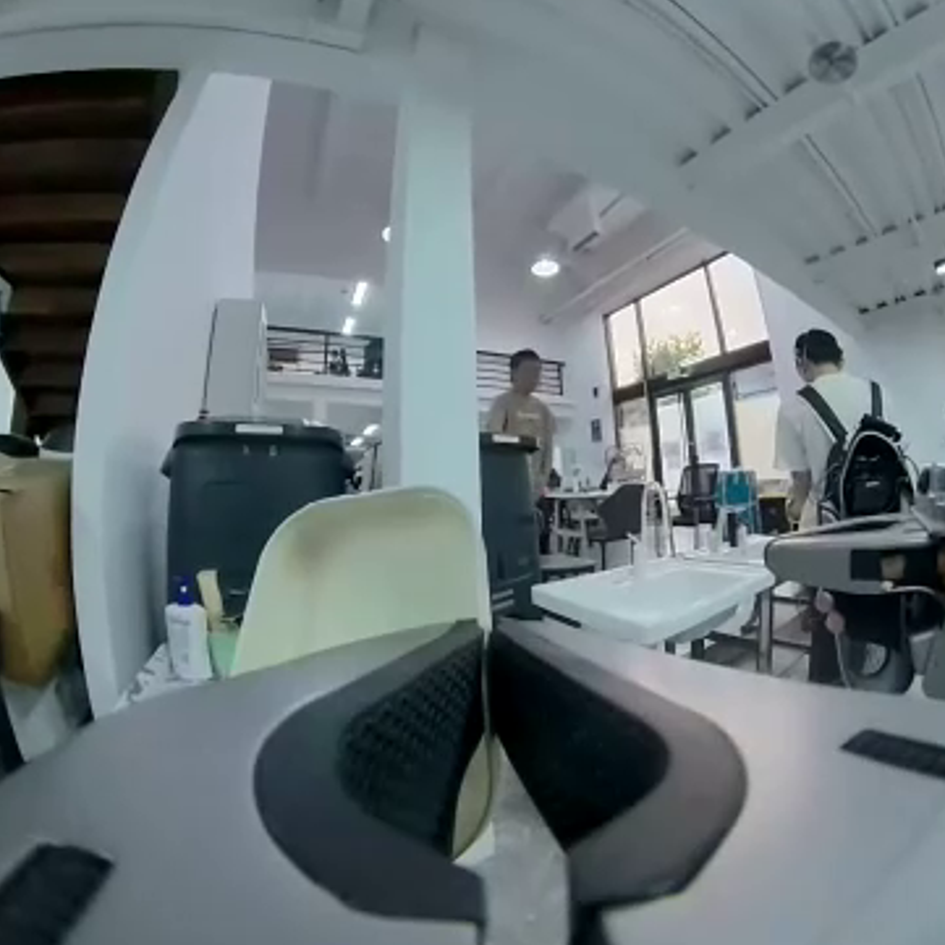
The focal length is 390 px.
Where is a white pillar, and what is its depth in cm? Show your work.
Location: (433, 268)
Opposite edges: (389, 306), (472, 304)
Size in the image = √((472 − 389)² + (306 − 304)²) = 83 px
Physical size ≈ 23.5 cm
Depth = focal length × physical size ÷ size in the image = 390 × 23.5 ÷ 83 = 110.4 cm
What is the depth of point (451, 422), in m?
1.02
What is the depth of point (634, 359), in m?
6.67
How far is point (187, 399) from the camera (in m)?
1.57
